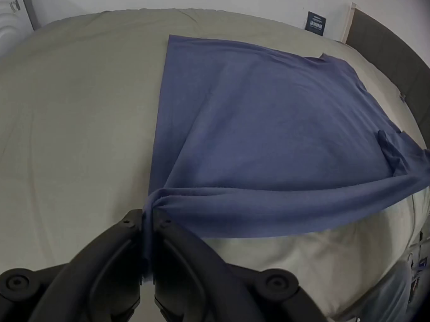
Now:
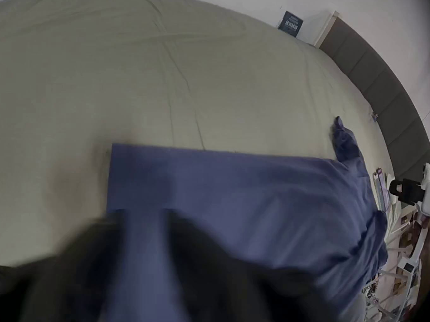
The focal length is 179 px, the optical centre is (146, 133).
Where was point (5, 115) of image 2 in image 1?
[101, 74]
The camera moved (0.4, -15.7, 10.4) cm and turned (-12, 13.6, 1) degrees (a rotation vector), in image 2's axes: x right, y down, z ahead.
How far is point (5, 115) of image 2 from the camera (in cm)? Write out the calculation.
In image 1: (101, 74)
Lens distortion: too large to triangulate
Estimated depth ≈ 16.9 cm
